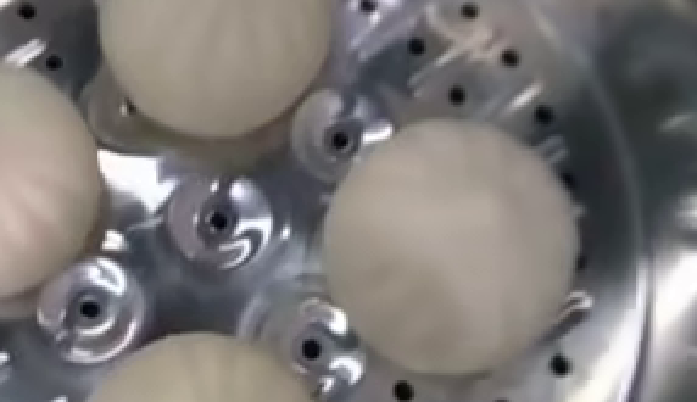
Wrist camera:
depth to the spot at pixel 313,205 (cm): 26.9
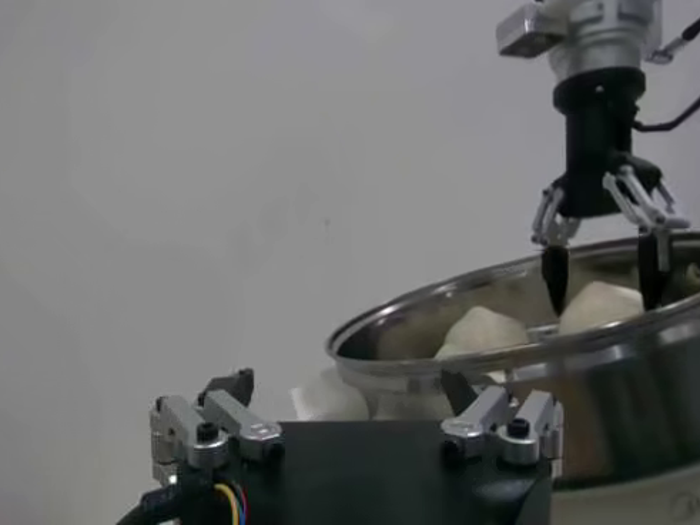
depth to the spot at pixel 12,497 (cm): 59.1
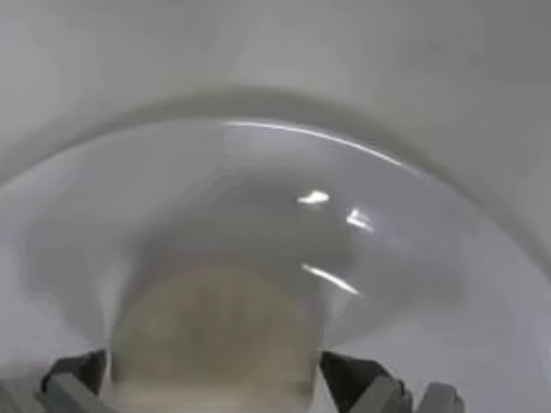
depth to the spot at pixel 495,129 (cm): 27.6
